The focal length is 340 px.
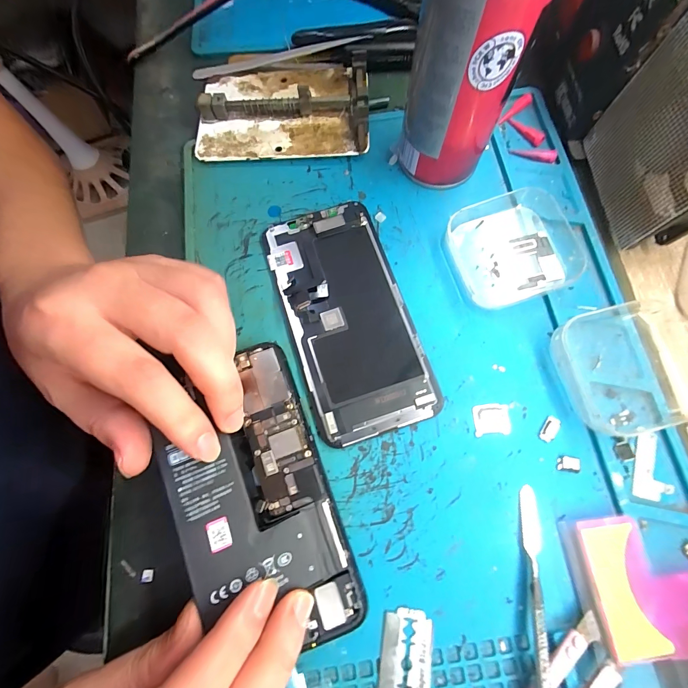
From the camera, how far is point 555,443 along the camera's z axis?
176 mm

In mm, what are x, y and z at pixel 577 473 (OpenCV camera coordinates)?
(118, 65, 172)

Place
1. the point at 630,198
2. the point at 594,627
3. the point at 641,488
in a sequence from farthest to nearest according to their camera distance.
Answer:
the point at 630,198 > the point at 641,488 > the point at 594,627

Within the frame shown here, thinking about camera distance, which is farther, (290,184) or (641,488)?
(290,184)

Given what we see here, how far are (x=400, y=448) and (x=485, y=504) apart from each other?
49 mm

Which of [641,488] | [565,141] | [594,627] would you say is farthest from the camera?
[565,141]

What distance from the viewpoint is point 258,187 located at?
224 millimetres

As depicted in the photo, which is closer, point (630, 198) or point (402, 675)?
point (402, 675)

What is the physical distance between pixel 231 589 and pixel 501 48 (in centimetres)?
25.4

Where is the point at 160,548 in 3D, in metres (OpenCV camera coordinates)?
(-0.093, 0.104, 0.172)

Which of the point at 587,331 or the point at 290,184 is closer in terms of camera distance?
the point at 587,331

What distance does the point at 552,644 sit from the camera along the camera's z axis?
0.492ft

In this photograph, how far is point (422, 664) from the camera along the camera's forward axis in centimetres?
15.3

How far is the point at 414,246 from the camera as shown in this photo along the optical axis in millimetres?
210

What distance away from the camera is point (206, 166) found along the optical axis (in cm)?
22.9

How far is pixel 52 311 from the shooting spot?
13.5 cm

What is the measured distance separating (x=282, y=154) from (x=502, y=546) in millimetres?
261

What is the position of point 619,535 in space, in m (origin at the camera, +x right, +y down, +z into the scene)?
(0.127, 0.088, 0.156)

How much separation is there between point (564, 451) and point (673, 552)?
0.06 m

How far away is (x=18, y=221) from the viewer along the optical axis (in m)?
0.21

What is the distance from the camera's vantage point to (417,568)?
16.4cm

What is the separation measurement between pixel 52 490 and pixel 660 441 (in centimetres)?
33.6

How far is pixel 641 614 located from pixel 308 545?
0.15m
